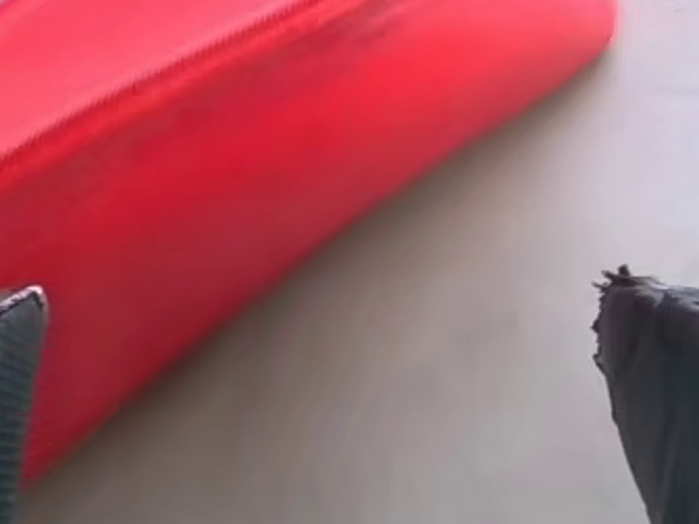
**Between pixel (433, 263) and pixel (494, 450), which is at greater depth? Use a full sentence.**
As for pixel (433, 263) and pixel (494, 450), the farther away is pixel (433, 263).

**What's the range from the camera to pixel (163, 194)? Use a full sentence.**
Seen from the camera, pixel (163, 194) lies at a depth of 127 mm.

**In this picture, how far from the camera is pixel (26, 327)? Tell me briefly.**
The camera depth at pixel (26, 327) is 90 mm.

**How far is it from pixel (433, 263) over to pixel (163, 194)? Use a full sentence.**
The real-world distance between pixel (433, 263) and pixel (163, 194) is approximately 59 mm.

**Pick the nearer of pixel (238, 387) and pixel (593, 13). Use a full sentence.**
Weighing pixel (238, 387) against pixel (593, 13) for camera distance, the nearer is pixel (238, 387).

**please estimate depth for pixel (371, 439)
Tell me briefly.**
The camera depth at pixel (371, 439) is 138 mm.

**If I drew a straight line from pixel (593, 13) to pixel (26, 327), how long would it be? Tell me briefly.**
distance from pixel (593, 13) to pixel (26, 327) is roughly 140 mm

